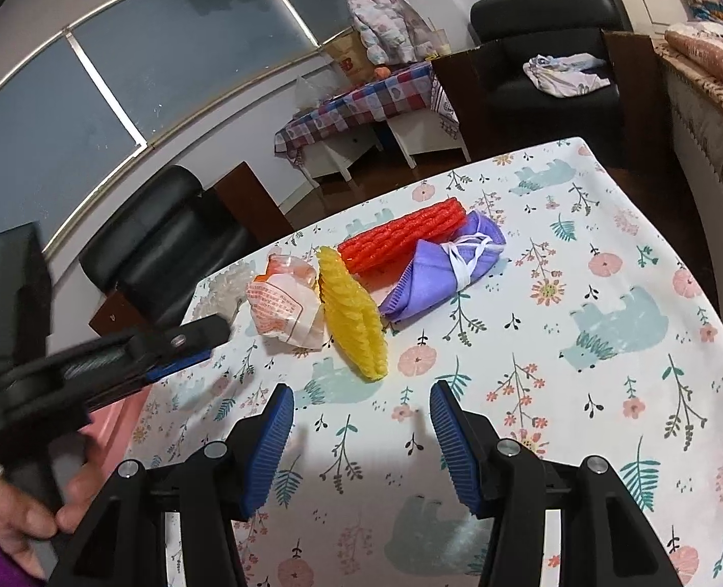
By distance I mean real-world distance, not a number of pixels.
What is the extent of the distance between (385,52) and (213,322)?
179.0 cm

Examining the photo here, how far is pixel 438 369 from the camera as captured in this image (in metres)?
0.161

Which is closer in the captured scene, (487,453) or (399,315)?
(487,453)

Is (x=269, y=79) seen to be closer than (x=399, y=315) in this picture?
No

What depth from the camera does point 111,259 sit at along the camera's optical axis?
1222mm

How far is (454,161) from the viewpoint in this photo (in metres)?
1.461

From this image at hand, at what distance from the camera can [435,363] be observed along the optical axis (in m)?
0.165

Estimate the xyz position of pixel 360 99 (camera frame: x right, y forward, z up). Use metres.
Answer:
(-0.005, 1.389, 0.998)

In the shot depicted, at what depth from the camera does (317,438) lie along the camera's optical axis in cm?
16.6

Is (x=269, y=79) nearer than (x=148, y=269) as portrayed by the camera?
No

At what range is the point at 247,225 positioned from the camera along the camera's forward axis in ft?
3.984

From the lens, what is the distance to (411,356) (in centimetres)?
17.7

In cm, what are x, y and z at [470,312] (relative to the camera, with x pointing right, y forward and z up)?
(6.4, 17.7, -1.1)

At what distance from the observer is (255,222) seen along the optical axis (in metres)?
1.236

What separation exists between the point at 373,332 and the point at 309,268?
10.1 cm

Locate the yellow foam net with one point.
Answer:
(354, 315)

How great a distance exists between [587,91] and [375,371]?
3.822 ft

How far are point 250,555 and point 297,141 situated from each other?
2.153m
